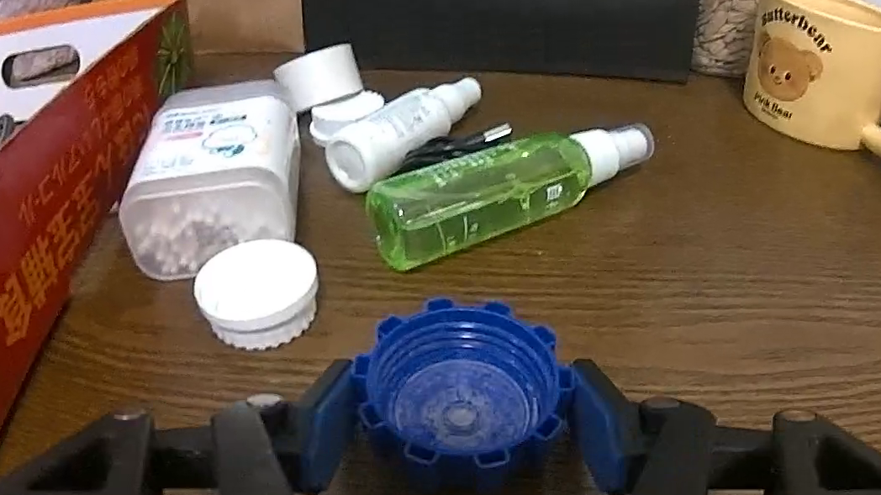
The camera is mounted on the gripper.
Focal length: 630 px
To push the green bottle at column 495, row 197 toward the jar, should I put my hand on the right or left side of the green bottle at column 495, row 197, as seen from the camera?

Right

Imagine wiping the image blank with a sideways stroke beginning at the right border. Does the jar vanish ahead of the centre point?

No

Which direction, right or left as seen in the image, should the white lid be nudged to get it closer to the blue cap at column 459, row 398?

Right

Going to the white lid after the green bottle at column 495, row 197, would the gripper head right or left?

Left

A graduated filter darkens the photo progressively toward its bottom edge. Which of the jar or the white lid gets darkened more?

The white lid

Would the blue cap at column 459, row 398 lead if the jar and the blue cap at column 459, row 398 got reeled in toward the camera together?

Yes

